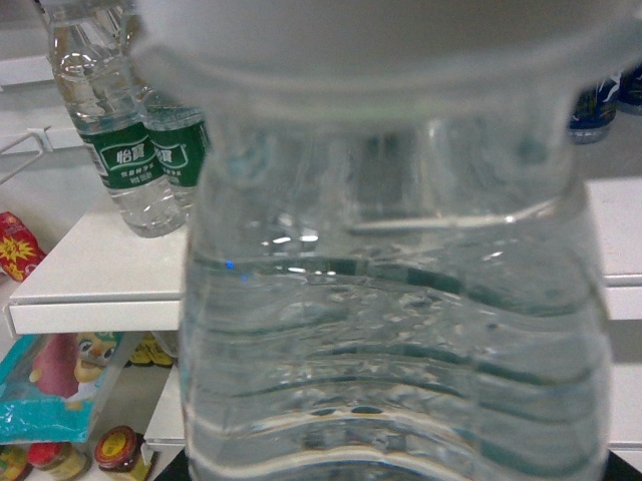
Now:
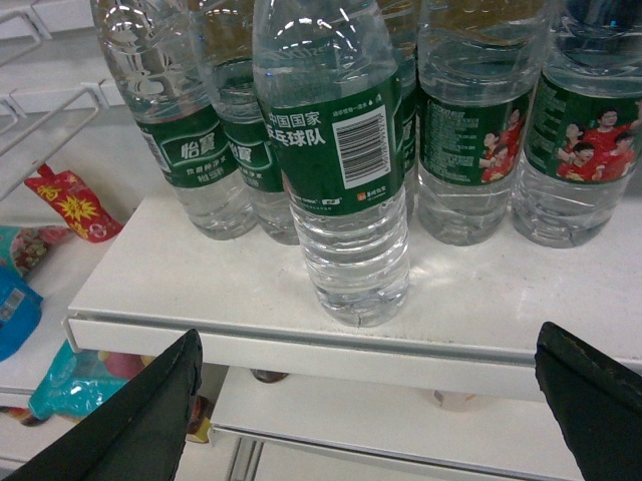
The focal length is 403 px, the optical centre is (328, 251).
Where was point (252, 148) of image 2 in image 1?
[172, 150]
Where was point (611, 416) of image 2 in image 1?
on the gripper
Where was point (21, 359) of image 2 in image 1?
out of view
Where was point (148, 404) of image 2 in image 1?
on the gripper
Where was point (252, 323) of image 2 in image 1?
[173, 289]
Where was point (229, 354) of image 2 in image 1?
[154, 318]
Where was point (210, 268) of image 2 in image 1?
[140, 257]
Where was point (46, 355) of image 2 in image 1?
out of view
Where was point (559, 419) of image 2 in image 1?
on the gripper
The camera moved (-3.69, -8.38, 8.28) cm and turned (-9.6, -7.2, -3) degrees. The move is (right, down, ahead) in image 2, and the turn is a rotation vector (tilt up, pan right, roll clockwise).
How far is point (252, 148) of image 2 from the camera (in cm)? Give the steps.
Same point in image 1: (172, 150)
Lens distortion: small
With the camera's turn undone = (172, 150) rotated by (9.6, 7.2, 3) degrees = (228, 73)
Disparity in y = 73 - 148 = -75 px
Pixels from centre = 73 - 251 = -178 px
Depth = (focal length × move down - pixels from centre × move ahead) / disparity = (403 × (-8.38) - (-178) × 8.28) / (-75) = (-3377.14 - (-1473.84)) / (-75) = -1903.3 / (-75) = 25.4 cm
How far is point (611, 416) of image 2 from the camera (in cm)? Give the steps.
Same point in image 1: it moves with the camera, so can't triangulate
Estimated depth ≈ 7.6 cm
